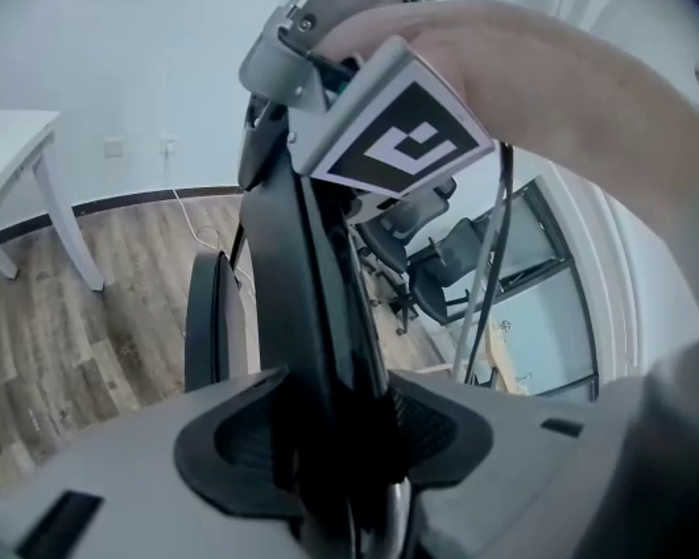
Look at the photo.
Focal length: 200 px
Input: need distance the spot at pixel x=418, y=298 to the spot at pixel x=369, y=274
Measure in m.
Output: 0.57 metres.
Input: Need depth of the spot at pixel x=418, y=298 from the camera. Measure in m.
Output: 1.54 metres.
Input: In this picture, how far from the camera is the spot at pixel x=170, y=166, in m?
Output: 0.70 metres.
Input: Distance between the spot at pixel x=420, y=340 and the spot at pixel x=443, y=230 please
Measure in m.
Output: 1.20 metres.
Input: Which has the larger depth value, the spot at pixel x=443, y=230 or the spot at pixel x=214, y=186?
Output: The spot at pixel x=443, y=230.
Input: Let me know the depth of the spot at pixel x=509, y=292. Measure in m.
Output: 1.92 metres.
